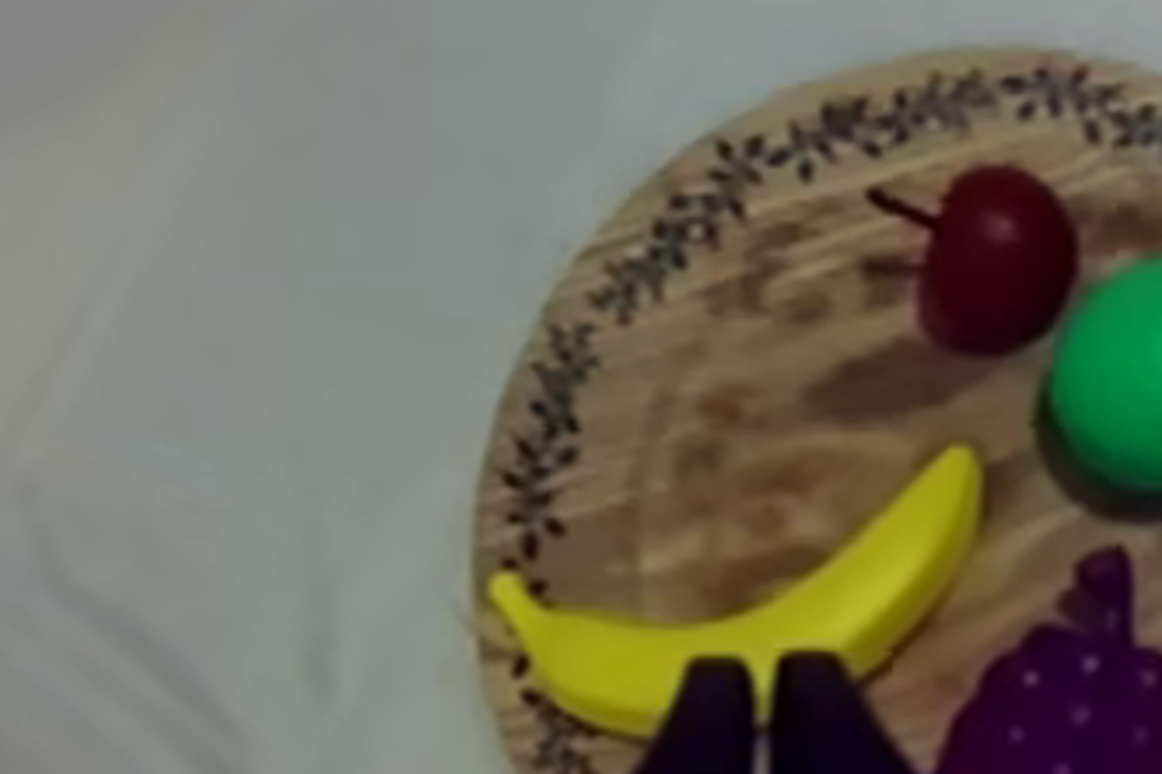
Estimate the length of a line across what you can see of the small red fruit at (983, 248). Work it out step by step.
Actual size: about 5.8 cm
Edges: (963, 173), (1011, 348)
Apparent size = sqrt((1011 - 963)^2 + (348 - 173)^2) = 181 px
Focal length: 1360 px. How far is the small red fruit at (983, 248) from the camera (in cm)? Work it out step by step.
Distance = focal length * actual size / apparent size = 1360 * 5.8 / 181 = 43.6 cm
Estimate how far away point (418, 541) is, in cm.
47.8
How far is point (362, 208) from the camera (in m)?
0.53
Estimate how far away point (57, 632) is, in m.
0.51
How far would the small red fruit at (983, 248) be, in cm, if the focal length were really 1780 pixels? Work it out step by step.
Distance = focal length * actual size / apparent size = 1780 * 5.8 / 181 = 57.0 cm
